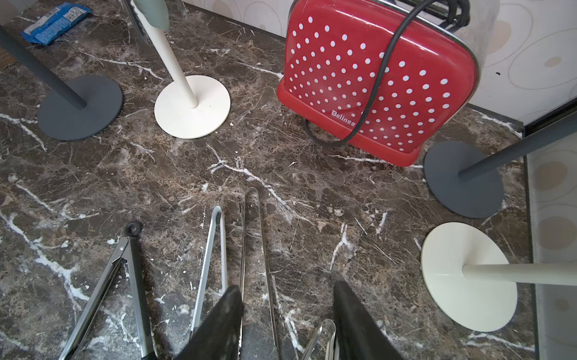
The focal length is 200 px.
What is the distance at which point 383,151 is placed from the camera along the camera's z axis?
1.116ft

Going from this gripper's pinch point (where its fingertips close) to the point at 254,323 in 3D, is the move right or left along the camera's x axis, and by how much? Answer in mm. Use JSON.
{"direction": "left", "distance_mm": 44}

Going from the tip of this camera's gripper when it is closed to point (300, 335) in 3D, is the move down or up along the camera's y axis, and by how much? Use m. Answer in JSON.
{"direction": "down", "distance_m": 0.143}

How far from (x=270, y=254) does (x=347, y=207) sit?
142 mm

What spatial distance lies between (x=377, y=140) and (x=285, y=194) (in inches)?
6.83

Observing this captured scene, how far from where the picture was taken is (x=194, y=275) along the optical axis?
28.4cm

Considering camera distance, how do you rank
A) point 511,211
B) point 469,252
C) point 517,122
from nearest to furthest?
point 469,252 < point 511,211 < point 517,122

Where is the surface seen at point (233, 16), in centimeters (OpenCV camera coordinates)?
(-13.6, -38.5, 51.0)

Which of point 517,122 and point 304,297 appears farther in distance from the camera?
point 517,122

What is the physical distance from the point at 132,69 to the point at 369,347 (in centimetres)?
55.4

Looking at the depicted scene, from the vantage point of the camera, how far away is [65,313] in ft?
0.858

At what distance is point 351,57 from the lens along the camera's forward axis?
0.249 meters

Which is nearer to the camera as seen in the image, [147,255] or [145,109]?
[147,255]

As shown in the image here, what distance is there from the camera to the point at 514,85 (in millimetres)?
394

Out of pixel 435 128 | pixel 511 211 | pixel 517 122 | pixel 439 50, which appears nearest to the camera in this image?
pixel 439 50

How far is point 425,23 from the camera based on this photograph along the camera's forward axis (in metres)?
0.204

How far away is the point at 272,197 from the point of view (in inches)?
13.05

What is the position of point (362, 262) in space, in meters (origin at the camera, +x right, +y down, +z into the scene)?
(0.112, 0.118, 0.303)

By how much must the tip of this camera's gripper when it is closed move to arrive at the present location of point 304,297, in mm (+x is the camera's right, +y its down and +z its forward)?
(24, 104, 187)

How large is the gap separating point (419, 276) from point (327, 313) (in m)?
0.147

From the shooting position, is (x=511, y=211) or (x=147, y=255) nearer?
(x=147, y=255)

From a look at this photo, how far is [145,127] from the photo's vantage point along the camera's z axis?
0.367 meters

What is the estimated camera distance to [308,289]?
286 mm

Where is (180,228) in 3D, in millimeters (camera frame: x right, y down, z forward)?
(-162, 71, 306)

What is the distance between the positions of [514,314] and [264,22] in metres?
0.694

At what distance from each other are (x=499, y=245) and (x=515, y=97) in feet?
0.969

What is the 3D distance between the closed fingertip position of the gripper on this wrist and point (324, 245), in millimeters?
226
